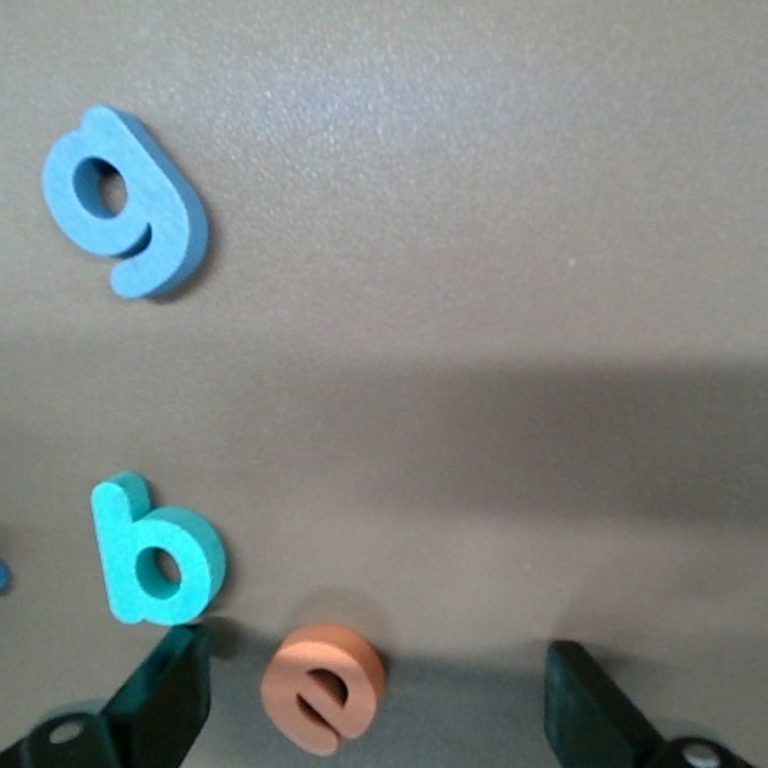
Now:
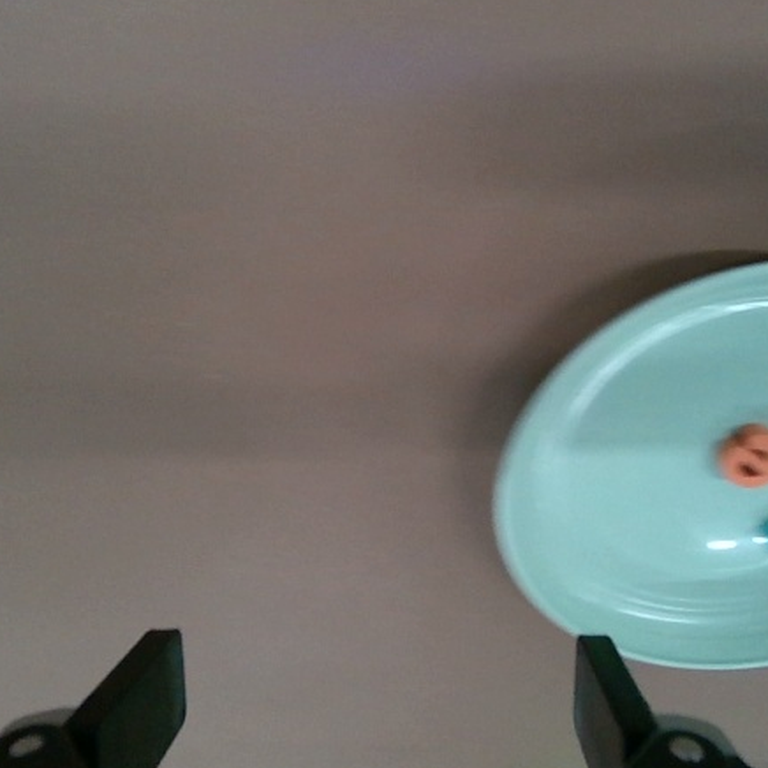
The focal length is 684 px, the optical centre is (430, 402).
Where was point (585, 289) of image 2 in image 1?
out of view
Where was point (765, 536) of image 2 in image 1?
out of view
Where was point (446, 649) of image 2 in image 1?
out of view
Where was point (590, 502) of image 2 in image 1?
out of view
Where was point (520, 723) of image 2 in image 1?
out of view
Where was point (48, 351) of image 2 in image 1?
[618, 536]
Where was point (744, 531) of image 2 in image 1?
out of view
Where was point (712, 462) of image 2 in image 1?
out of view
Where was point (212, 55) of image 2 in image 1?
out of view
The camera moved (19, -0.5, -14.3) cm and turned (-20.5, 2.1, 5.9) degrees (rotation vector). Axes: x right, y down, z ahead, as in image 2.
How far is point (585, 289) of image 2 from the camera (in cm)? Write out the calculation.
In image 1: out of view, so can't triangulate
Depth by eye ≈ 24.8 cm
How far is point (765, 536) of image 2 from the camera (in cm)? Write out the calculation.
In image 1: out of view, so can't triangulate
Depth by eye ≈ 29.4 cm
